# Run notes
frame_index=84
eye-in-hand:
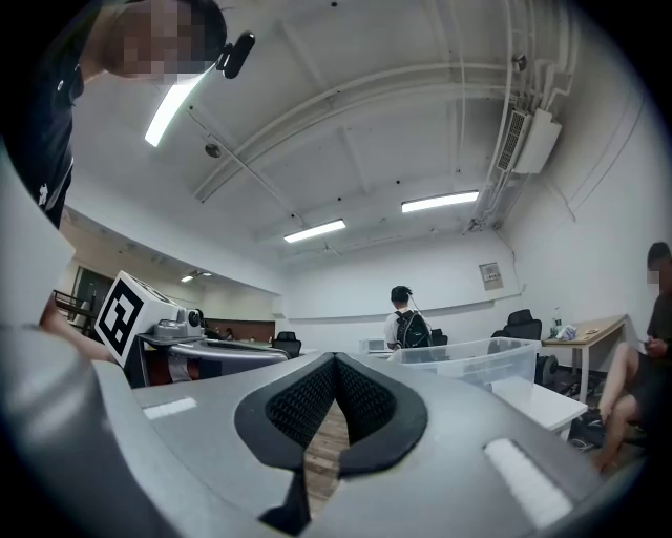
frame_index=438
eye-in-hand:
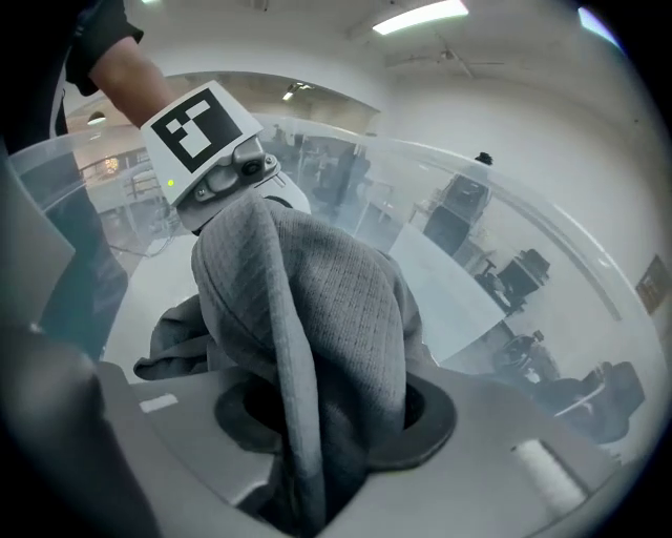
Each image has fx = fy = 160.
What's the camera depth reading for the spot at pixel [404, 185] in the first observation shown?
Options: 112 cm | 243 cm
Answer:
243 cm
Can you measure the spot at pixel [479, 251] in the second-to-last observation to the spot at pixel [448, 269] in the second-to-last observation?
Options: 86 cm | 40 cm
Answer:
86 cm
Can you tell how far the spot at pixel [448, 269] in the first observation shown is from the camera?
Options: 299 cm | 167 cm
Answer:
299 cm
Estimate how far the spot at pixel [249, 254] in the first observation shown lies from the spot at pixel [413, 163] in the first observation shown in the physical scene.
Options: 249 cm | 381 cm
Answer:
381 cm
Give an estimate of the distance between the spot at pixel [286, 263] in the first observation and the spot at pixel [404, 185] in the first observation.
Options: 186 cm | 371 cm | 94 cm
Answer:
371 cm
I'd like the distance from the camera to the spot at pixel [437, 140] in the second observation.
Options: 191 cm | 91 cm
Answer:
191 cm
